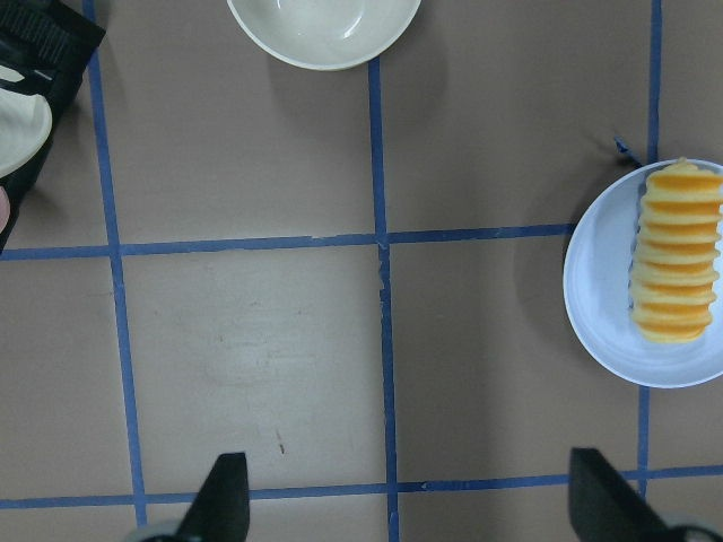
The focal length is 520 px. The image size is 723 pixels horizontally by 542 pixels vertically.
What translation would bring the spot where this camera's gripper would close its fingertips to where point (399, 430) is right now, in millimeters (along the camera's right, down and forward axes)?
(20, 91, 333)

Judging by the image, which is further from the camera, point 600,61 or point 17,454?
point 17,454

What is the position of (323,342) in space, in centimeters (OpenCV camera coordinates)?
(-3.8, 6.4, 48.1)

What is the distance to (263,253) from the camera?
0.469 meters

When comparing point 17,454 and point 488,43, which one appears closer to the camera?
point 488,43

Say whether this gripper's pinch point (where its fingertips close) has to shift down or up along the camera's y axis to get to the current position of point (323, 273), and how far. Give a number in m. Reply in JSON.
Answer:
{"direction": "up", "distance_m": 0.057}

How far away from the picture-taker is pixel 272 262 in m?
0.470

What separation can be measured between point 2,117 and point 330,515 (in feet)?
1.477

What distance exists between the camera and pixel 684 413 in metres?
0.497

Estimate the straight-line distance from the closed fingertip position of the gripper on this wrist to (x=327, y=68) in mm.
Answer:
311

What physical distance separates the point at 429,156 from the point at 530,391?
0.777ft

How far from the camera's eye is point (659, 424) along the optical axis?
49.8 centimetres

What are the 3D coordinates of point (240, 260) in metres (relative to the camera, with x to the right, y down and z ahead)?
(-0.112, -0.012, 0.470)

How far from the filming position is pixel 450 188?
46.4 cm

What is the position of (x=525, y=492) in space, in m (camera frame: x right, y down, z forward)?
(0.155, 0.212, 0.504)

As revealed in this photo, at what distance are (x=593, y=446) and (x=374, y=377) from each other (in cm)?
22.0

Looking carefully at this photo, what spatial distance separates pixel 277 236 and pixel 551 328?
0.868 ft

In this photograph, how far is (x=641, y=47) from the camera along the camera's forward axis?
450 mm

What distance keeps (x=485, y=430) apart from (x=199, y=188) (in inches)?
13.55

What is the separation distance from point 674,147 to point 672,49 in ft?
0.274

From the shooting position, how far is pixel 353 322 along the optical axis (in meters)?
0.479

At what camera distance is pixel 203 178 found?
0.460 metres

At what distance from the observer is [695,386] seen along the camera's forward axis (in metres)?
0.494

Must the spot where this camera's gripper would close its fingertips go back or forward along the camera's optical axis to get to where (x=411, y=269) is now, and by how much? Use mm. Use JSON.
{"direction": "forward", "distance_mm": 313}
